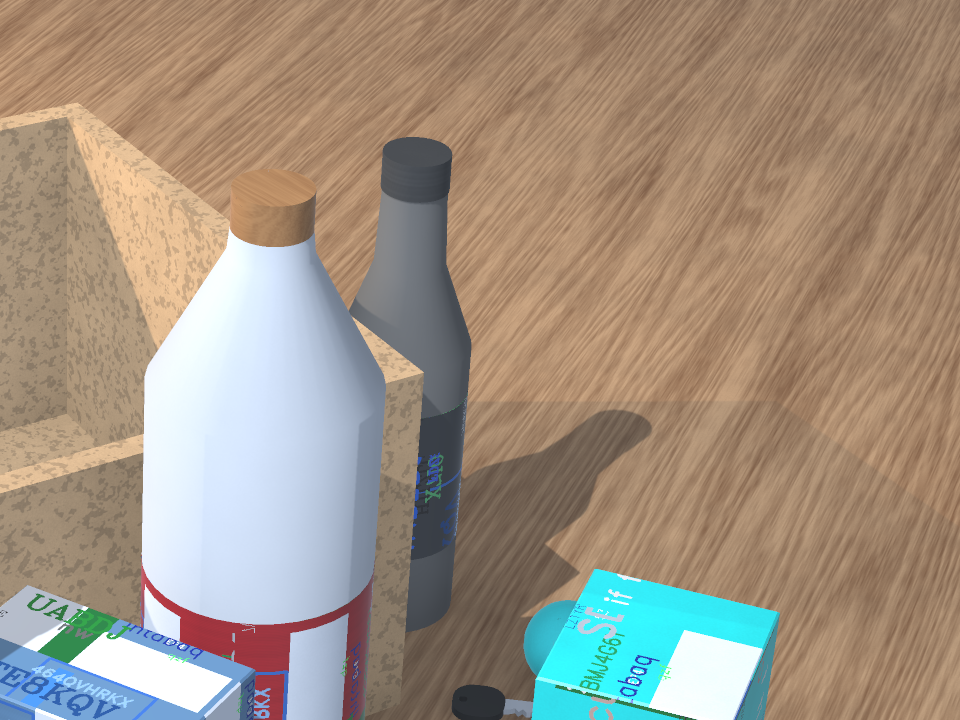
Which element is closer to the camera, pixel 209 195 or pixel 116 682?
pixel 116 682

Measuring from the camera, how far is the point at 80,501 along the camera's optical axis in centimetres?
109.2

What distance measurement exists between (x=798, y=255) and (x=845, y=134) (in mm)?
184

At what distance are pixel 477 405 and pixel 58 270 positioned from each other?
0.236m

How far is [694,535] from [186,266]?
0.290 m

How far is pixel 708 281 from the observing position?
1.631 m

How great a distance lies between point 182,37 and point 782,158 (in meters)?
0.412

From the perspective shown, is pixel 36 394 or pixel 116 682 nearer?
pixel 116 682

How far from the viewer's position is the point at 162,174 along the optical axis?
1315 mm

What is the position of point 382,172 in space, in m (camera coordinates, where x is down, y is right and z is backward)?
(-0.081, -0.042, -1.215)

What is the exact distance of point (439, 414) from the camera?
1.250 metres

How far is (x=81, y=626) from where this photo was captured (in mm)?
1006

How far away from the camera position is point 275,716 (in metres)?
1.052

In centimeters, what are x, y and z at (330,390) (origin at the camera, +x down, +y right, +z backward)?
(1.1, -5.3, -100.1)

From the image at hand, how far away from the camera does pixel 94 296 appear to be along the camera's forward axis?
1385 millimetres

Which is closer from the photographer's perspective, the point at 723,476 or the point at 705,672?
the point at 705,672

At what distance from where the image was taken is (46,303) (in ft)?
4.611
